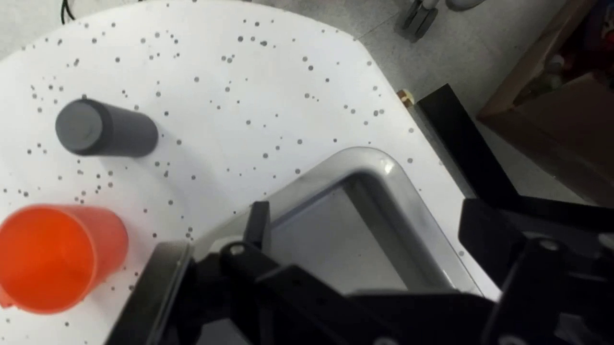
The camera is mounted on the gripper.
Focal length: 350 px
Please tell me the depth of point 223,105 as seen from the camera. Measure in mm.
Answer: 220
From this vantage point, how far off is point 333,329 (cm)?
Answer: 7.3
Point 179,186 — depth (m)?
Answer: 0.223
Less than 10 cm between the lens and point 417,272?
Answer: no
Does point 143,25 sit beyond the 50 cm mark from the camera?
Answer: no
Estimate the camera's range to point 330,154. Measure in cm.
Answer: 21.7
